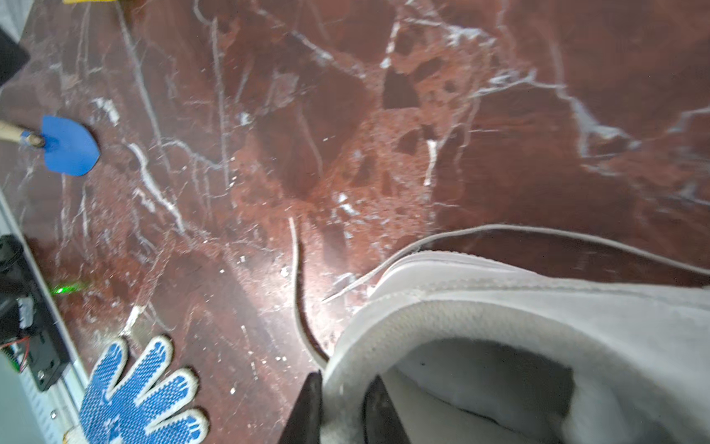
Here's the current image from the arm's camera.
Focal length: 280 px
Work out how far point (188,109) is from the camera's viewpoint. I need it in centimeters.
It's about 25.2 centimetres away.
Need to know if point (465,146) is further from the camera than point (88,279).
Nope
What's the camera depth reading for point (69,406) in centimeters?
32.1 centimetres.
